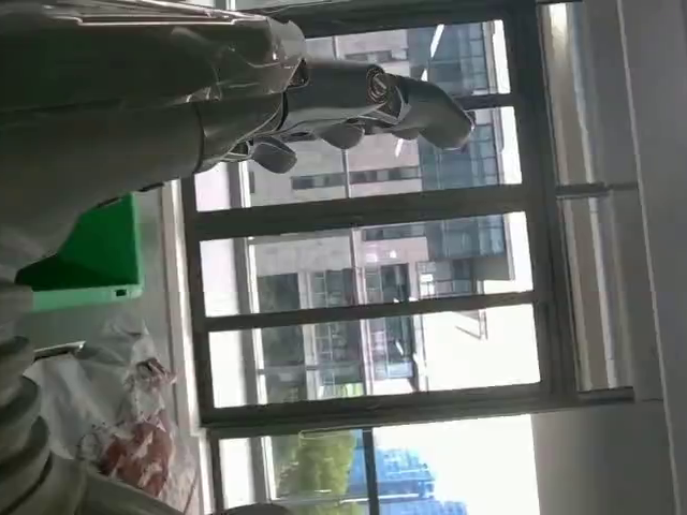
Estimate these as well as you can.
(1) how far away is the point at <230, 247> from the point at <424, 379>
I need it in m.
Solution: 1.33 m.
(2) Would you say the point at <575, 428> sits under 1.1 m away from the camera? Yes or no?
Solution: No.
(3) I'm wondering how far the point at <311, 482> is from the point at <575, 428>. I need it in m.
Solution: 1.51 m.
(4) What's the depth of the point at <322, 477> in this frame? I need it in m.
Solution: 2.68 m.
